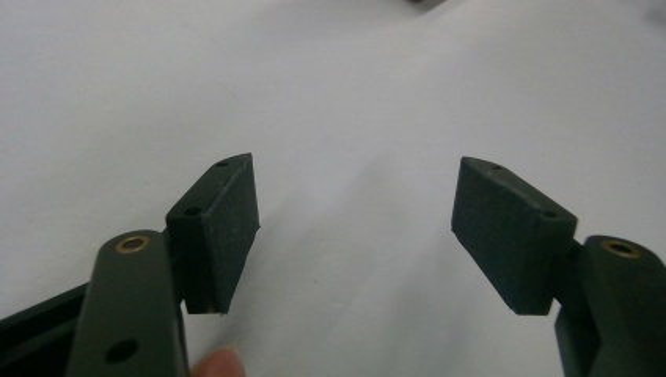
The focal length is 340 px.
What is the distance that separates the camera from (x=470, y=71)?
0.183 m

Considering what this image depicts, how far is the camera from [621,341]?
49 millimetres

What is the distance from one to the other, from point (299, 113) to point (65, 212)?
9.3cm

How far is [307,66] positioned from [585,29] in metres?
0.195

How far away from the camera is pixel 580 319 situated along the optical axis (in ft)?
0.206

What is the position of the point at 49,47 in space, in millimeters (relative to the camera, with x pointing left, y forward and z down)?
(119, 143, -59)

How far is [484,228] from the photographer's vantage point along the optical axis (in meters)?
0.088

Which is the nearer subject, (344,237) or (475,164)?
(475,164)

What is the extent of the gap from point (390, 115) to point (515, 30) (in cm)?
11.8

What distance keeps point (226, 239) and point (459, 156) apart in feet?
0.375

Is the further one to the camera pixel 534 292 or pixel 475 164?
pixel 475 164

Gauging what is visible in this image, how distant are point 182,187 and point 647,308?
127mm

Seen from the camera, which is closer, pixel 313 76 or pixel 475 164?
pixel 475 164

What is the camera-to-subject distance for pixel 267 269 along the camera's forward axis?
11.5cm

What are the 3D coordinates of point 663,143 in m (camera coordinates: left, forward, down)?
(-0.180, 0.183, -0.024)

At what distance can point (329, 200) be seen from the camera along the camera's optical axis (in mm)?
132

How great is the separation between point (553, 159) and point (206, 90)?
165 millimetres

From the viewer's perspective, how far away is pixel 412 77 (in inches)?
6.81

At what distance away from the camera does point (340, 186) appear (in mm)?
136

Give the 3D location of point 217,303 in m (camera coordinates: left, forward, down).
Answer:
(0.025, 0.076, 0.026)

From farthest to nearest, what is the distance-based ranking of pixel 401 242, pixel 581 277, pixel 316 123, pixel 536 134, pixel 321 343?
pixel 536 134 > pixel 316 123 > pixel 401 242 > pixel 321 343 > pixel 581 277

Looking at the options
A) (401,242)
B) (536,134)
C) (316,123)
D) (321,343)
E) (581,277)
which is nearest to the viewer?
(581,277)

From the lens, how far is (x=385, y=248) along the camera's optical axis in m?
0.126
